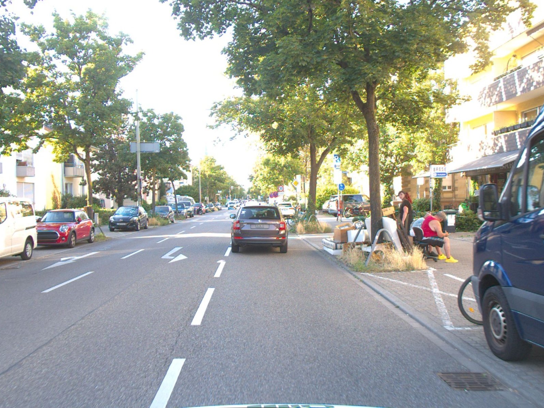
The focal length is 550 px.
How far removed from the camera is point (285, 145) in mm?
28778

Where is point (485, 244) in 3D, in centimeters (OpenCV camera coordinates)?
(224, 41, 580)

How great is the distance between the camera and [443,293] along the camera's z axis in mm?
9119

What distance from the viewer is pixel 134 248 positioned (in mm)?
19409

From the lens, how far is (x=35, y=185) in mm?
46393

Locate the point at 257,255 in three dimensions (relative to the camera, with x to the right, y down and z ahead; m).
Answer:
(-0.41, 1.43, 15.82)

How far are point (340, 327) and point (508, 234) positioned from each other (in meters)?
2.43

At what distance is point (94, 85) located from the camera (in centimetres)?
2396

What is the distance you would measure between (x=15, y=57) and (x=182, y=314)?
768cm

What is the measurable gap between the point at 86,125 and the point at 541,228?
2134cm

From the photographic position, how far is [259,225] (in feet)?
51.5

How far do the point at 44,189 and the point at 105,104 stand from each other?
85.5 ft

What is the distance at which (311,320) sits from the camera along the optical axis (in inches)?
287

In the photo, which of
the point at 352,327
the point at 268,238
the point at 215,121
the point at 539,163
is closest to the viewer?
the point at 539,163

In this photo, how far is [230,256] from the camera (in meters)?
15.5

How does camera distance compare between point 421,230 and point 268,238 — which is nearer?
point 421,230

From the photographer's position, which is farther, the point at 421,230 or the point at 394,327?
the point at 421,230

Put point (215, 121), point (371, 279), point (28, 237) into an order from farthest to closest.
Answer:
point (215, 121) > point (28, 237) > point (371, 279)

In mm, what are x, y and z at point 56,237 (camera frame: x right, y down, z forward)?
(-8048, 1197, 20385)

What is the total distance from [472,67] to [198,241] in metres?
11.9

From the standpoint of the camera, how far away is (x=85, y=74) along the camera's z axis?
77.0 ft

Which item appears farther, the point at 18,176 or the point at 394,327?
the point at 18,176

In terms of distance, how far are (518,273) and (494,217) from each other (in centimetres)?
52
